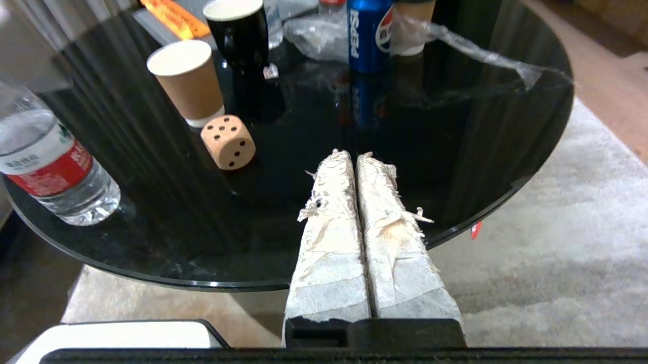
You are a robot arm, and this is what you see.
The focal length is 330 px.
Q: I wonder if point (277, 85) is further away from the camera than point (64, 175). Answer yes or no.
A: yes
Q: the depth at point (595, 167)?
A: 85.9 centimetres
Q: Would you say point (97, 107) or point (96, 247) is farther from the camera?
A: point (97, 107)
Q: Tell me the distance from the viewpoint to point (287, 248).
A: 32.1 centimetres
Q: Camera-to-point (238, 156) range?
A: 38.9 centimetres
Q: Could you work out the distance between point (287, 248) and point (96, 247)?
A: 20.6 centimetres
